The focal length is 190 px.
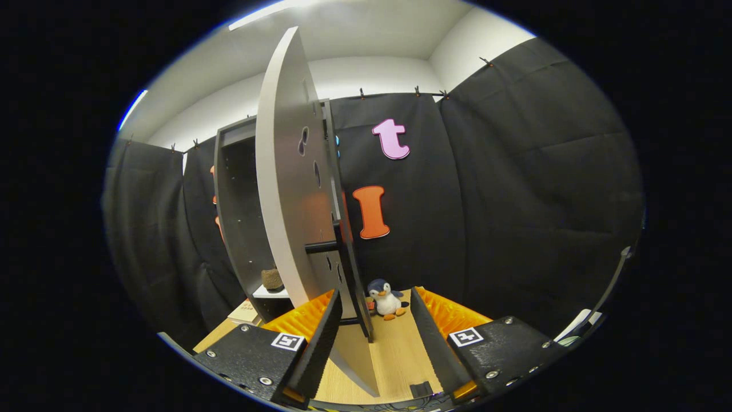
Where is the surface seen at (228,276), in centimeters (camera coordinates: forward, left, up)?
(84.7, 88.1, -44.3)

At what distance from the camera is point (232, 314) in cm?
54.1

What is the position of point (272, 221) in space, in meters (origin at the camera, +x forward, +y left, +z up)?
(0.116, 0.067, -0.006)

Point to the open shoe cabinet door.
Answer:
(288, 189)

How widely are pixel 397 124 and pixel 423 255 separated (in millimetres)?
889

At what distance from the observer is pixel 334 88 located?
98.9cm

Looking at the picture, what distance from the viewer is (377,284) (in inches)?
26.96

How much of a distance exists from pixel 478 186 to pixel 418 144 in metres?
0.438

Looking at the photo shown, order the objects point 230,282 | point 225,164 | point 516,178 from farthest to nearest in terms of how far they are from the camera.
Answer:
point 230,282 > point 516,178 > point 225,164

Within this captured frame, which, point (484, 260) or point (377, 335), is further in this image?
point (484, 260)

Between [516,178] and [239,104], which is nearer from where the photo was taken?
[516,178]

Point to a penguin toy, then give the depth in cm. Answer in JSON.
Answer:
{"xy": [386, 299], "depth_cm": 67.3}

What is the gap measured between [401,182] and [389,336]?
845 millimetres

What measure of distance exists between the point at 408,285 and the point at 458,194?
679 mm

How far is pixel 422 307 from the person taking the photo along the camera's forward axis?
0.109 metres

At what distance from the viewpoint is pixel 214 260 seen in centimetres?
83.1

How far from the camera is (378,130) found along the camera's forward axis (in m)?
0.976

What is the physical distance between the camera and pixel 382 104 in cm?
97.4

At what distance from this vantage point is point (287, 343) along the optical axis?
0.059 metres
